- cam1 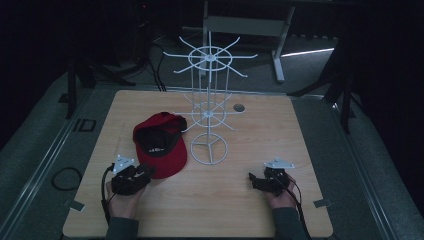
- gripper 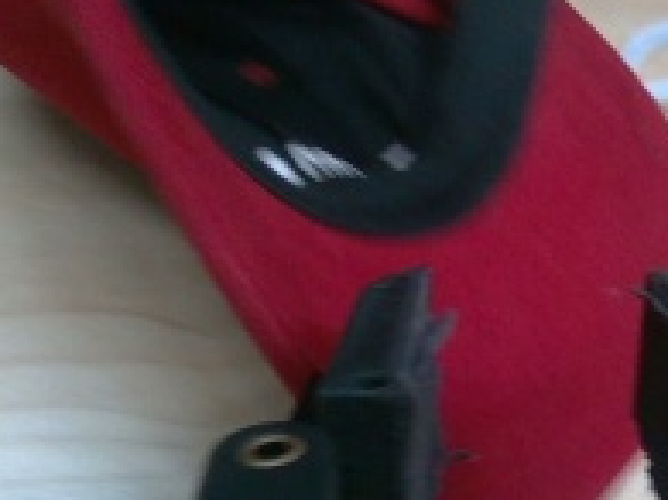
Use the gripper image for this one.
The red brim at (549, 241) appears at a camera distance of 20.4 cm.
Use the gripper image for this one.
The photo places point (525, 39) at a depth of 23.2 cm.
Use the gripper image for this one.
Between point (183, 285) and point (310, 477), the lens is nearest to point (310, 477).
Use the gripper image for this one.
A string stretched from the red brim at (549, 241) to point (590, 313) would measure 2.5 cm.
